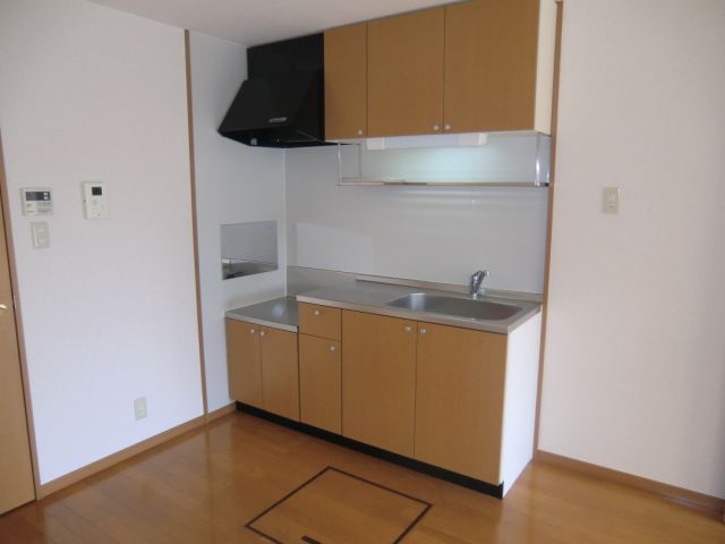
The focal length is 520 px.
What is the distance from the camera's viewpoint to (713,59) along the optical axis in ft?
7.31

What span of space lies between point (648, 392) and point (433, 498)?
3.82 ft

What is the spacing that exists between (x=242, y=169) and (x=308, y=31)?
959 mm

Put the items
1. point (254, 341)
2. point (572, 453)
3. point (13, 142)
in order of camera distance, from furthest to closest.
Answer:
point (254, 341)
point (572, 453)
point (13, 142)

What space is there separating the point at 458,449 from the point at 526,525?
44 cm

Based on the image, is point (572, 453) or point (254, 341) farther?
point (254, 341)

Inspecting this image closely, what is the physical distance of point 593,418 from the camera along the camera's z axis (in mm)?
2693

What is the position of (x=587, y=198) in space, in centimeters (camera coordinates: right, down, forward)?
(112, -36, 260)

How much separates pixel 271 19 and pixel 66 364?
2.07 meters

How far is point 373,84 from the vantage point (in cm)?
280

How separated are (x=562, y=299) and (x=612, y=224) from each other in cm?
45

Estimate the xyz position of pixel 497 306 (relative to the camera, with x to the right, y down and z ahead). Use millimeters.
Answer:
(744, 190, 2865)

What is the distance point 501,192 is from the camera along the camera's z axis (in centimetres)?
285

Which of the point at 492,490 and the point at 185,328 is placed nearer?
the point at 492,490

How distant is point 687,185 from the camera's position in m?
2.34

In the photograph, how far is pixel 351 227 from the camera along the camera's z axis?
348cm

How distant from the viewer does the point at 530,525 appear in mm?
2352

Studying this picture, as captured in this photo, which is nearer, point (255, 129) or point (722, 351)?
point (722, 351)

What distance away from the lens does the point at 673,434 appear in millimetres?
2490

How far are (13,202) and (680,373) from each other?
3151mm

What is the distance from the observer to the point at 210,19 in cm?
279

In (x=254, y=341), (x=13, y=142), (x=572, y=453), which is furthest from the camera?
(x=254, y=341)

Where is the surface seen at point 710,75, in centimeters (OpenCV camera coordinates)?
(150, -84, 224)
